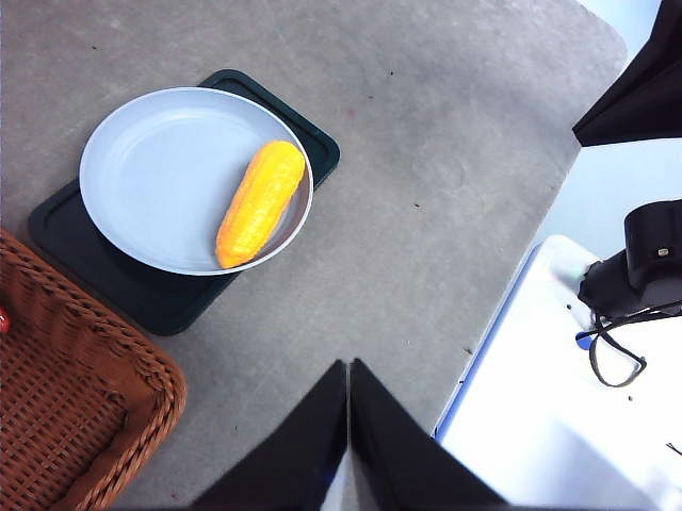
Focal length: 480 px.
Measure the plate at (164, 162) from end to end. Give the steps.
Real span ≈ 20.2 cm
Endpoints: (80, 181), (311, 181)
Span in the image = 311 - 80 = 231 px
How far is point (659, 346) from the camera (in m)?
0.532
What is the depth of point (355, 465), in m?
0.112
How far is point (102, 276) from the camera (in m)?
0.410
